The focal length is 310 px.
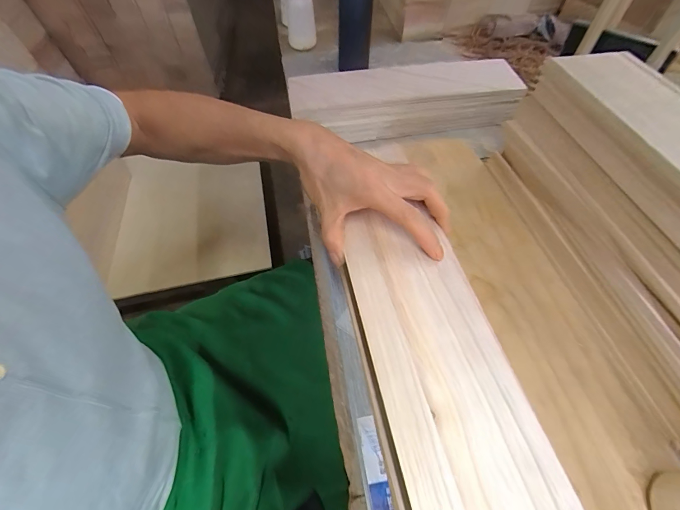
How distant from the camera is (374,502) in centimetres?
26.8

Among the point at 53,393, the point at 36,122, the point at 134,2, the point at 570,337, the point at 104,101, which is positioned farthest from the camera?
the point at 134,2

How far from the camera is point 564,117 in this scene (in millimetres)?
355

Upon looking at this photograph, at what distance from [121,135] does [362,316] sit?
0.941 ft

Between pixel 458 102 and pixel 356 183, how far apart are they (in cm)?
34.1

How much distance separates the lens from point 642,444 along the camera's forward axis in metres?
0.283

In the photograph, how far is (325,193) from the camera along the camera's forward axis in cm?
27.4

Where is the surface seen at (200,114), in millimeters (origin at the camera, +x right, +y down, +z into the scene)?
(-144, -145, 319)

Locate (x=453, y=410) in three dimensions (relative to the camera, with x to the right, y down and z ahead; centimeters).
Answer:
(7.6, 10.4, 20.6)

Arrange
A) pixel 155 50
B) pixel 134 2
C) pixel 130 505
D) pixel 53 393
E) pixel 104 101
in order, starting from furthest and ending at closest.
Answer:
pixel 155 50 → pixel 134 2 → pixel 104 101 → pixel 130 505 → pixel 53 393

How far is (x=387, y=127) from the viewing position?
1.761 ft

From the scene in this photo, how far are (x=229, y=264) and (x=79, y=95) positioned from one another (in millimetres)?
452

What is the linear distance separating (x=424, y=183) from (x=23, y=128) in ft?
1.046

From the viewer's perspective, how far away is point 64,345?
0.670 ft

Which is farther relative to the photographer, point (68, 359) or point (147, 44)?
point (147, 44)

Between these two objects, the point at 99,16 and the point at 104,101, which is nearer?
the point at 104,101

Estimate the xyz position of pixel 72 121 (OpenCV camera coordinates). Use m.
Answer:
(-0.231, -0.115, 0.266)

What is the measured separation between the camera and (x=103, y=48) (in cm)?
142.7

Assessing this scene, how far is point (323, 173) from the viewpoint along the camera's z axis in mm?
271

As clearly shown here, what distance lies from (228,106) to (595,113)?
36.4cm

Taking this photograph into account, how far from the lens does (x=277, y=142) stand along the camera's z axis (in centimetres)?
28.5

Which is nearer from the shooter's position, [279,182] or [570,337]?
[570,337]

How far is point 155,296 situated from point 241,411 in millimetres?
419
